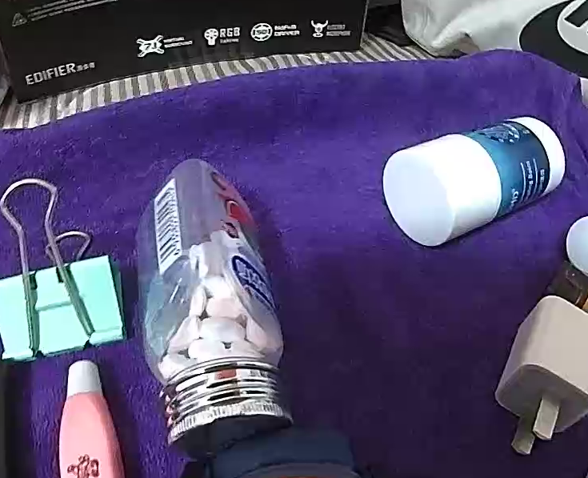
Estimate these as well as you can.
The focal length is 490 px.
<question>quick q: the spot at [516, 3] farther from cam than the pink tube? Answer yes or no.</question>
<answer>Yes</answer>
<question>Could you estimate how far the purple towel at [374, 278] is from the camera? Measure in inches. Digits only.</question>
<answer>6.5</answer>
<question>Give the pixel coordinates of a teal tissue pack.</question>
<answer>Can't see any teal tissue pack</answer>
